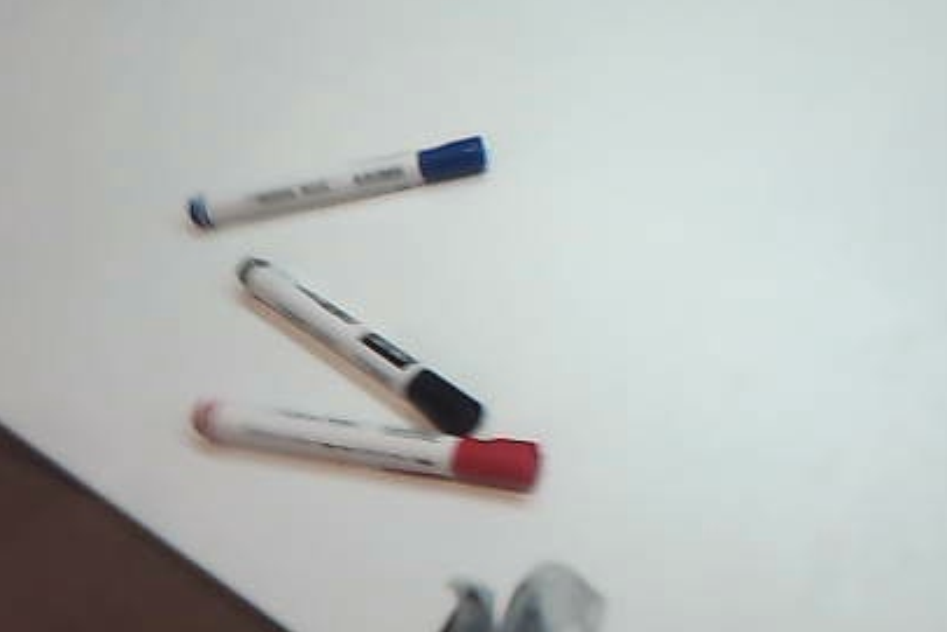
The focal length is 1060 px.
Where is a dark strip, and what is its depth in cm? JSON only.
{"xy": [68, 623], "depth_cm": 40.0}
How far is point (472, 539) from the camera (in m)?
0.389
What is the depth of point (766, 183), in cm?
48.0
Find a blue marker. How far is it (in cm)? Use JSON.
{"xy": [463, 157], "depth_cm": 50.8}
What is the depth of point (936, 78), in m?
0.503
